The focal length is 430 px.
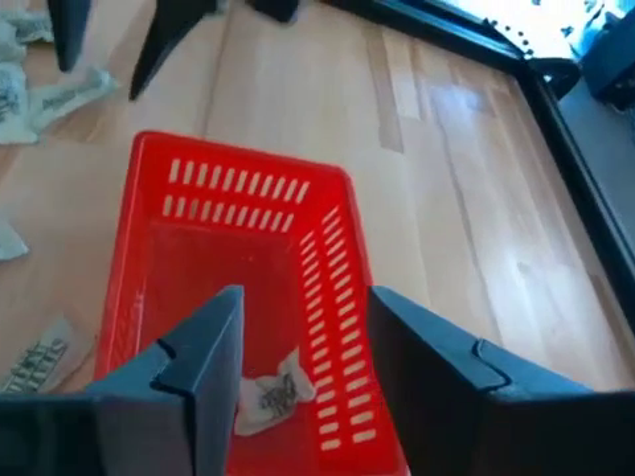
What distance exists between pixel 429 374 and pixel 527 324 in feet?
0.871

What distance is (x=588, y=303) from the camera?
352 mm

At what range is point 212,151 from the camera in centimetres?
20.9

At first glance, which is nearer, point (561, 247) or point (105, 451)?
point (105, 451)

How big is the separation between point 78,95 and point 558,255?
1.243ft

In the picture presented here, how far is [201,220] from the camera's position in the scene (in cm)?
23.7

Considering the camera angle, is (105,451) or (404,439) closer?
(105,451)

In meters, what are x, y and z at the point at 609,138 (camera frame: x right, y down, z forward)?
(1.679, -0.578, 2.655)

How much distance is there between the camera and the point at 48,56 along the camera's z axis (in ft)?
0.874

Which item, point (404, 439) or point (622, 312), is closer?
point (404, 439)

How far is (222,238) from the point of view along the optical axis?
24.2cm

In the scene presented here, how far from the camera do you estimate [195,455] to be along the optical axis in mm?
59

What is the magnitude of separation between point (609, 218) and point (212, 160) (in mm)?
359

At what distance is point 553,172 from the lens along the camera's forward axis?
1.456ft

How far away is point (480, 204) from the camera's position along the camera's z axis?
367mm

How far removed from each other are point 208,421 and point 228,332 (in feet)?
0.058

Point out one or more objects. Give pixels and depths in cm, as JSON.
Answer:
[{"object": "basket", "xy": [237, 265], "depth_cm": 23.7}]

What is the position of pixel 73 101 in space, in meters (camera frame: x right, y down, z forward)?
(-0.152, -0.086, 0.254)
